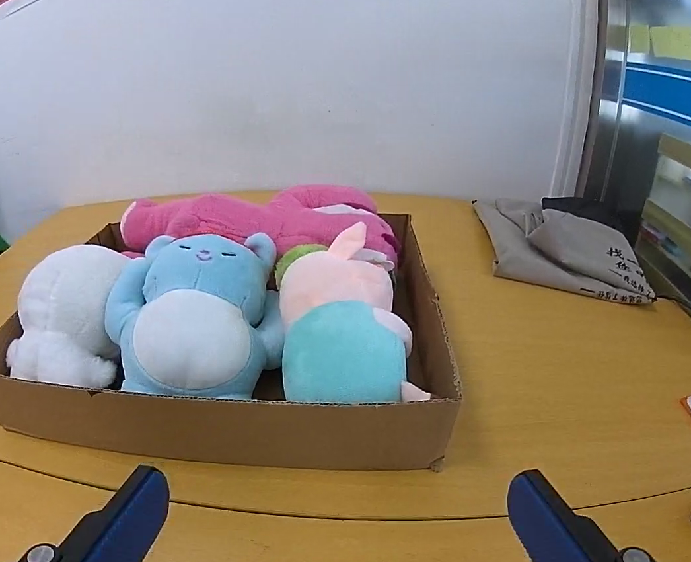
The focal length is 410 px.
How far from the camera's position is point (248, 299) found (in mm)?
356

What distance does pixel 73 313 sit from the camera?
1.039 ft

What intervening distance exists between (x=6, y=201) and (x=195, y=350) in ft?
3.902

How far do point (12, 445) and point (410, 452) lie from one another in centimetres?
38.7

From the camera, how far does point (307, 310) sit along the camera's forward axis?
320 mm

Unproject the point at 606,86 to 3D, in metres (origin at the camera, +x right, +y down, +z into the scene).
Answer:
(0.624, -0.503, 0.758)

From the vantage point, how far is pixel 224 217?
1.449 feet

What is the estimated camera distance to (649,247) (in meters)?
0.718

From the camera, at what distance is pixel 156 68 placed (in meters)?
0.804

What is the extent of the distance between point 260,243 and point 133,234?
0.213m

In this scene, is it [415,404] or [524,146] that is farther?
[524,146]

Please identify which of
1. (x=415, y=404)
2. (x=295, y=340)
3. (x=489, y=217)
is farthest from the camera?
(x=489, y=217)

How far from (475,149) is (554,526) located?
37.31 inches

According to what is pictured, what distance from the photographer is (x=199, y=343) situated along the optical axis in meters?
0.301

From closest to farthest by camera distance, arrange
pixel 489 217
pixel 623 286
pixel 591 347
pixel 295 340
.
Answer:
pixel 295 340 → pixel 591 347 → pixel 623 286 → pixel 489 217

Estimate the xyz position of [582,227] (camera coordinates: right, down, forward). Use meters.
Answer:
(0.451, -0.120, 0.682)

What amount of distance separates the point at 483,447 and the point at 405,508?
96mm

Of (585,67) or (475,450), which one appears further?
(585,67)

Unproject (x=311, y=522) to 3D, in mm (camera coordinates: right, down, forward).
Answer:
(-24, 173, 256)

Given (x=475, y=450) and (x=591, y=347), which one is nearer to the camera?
(x=475, y=450)

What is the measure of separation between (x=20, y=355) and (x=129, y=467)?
163mm

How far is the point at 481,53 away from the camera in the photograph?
2.586ft

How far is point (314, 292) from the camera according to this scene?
0.327 metres
